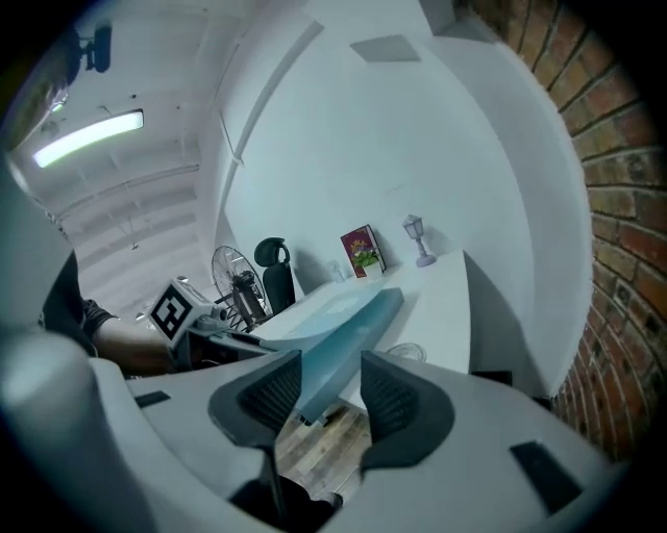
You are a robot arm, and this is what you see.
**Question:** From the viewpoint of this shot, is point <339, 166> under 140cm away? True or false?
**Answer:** True.

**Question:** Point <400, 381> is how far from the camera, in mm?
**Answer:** Around 65mm.

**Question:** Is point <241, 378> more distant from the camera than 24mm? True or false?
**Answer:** True.

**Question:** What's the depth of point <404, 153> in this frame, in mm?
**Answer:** Around 467mm.

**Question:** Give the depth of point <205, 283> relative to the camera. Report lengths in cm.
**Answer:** Around 406.9cm.

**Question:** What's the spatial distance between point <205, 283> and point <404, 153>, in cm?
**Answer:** Around 561.3cm.

